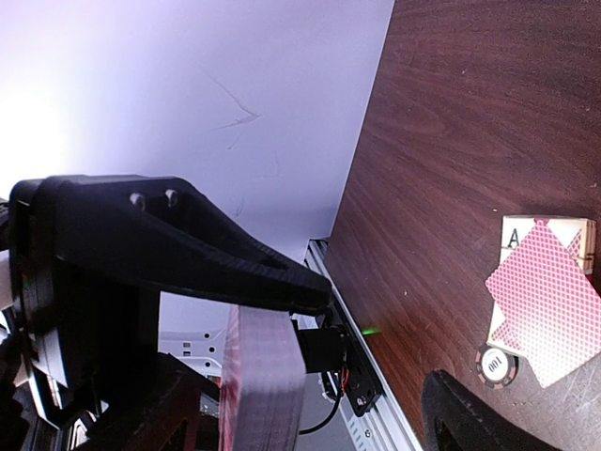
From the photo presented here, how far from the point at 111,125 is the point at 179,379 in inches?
17.90

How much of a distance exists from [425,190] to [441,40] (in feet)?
0.527

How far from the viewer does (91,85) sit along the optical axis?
36.6 centimetres

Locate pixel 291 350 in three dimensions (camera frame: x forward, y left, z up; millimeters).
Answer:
(66, 3, -28)

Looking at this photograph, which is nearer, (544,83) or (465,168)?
(544,83)

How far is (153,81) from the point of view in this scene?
1.276 ft

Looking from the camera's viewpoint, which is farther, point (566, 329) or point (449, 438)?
point (566, 329)

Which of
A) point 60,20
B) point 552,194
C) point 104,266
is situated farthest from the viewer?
point 60,20

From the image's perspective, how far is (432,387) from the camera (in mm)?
82

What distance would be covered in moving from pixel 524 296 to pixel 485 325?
6.1 centimetres

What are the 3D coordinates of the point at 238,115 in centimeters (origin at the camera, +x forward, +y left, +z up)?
(44.4, 9.9, 15.9)

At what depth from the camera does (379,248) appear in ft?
1.228

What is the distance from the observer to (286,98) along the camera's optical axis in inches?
17.35

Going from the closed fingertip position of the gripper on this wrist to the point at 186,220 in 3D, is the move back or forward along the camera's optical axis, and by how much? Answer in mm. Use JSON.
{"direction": "forward", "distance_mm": 21}

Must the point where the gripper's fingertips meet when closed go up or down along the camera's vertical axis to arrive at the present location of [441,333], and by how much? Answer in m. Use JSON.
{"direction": "down", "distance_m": 0.046}

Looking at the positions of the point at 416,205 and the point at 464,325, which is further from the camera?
the point at 416,205

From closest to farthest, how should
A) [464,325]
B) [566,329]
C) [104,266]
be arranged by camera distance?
[104,266] → [566,329] → [464,325]

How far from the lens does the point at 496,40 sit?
20.7cm

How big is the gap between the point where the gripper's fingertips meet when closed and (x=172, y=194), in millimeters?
81

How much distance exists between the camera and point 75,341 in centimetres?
7.9

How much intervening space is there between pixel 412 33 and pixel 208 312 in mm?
599

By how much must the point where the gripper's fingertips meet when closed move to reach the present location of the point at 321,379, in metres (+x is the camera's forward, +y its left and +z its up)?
(0.383, -0.025, -0.198)

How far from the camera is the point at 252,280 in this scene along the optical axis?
0.081 metres

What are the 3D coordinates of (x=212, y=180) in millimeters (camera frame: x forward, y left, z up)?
(490, 147, 67)

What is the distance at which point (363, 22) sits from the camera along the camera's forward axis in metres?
0.394

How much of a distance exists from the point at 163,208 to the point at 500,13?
29.5cm

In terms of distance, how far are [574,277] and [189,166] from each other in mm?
488
